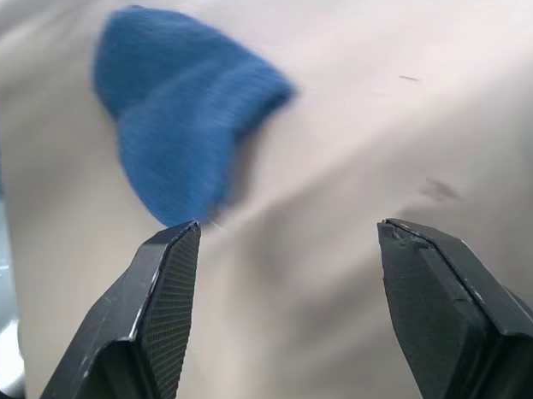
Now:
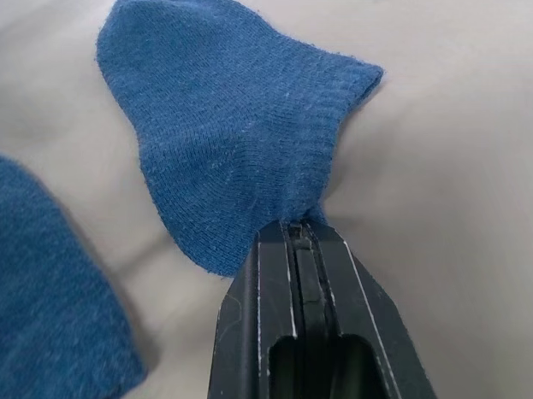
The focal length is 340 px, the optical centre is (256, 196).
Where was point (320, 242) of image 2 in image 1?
on the gripper
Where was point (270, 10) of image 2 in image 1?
out of view
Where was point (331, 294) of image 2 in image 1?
on the gripper
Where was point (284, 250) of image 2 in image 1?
on the gripper
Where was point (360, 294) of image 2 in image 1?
on the gripper
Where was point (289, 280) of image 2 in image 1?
on the gripper
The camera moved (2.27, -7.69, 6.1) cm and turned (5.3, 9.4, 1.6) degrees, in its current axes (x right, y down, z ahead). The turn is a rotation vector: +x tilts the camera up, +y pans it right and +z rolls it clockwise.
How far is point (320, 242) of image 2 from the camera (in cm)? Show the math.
Same point in image 1: it moves with the camera, so can't triangulate
Depth by eye ≈ 7.8 cm
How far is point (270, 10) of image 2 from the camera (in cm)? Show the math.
Same point in image 1: out of view, so can't triangulate
Depth by eye ≈ 16.6 cm
